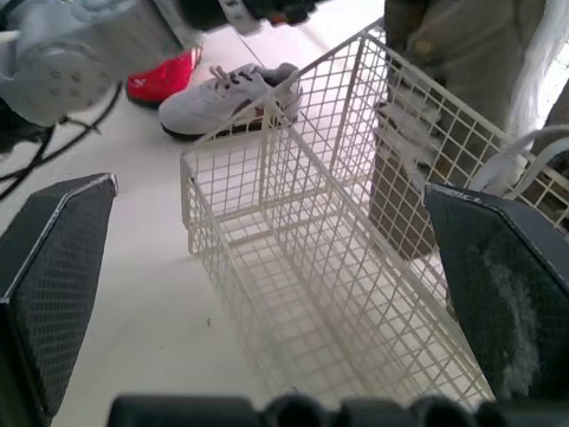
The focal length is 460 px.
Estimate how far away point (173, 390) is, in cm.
30.9
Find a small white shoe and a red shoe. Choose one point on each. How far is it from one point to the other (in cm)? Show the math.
Small white shoe: at (200, 109), depth ~ 49.5 cm
Red shoe: at (150, 88), depth ~ 52.9 cm
Gap across the image ~ 6.6 cm
Depth gap = 52.9 - 49.5 = 3.4 cm
Total distance = sqrt(gap across the image**2 + depth gap**2) = sqrt(6.6**2 + 3.4**2) = 7.4 cm
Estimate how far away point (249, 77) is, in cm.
50.7
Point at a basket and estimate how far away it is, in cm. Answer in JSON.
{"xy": [310, 233], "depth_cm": 41.6}
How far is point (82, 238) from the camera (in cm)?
8.2
